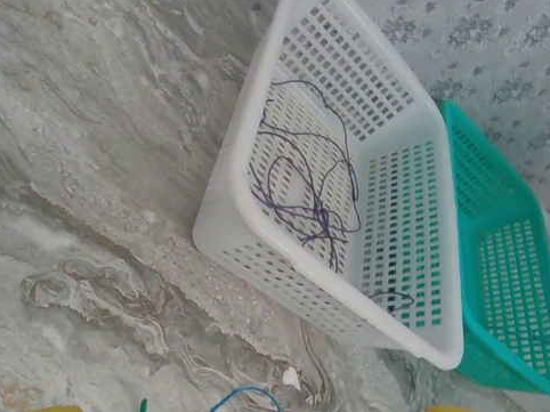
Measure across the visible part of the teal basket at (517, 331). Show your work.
Real size ≈ 36.1 cm
Edges: (470, 120), (521, 390)
Apparent size = sqrt((521 - 470)^2 + (390 - 120)^2) = 275 px
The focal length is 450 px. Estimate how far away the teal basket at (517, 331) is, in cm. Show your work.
Depth = focal length * real size / apparent size = 450 * 36.1 / 275 = 59.1 cm
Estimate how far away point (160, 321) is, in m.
0.32
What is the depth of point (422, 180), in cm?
49.9
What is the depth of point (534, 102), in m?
0.61
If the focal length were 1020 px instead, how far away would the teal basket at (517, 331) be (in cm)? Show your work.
Depth = focal length * real size / apparent size = 1020 * 36.1 / 275 = 133.9 cm
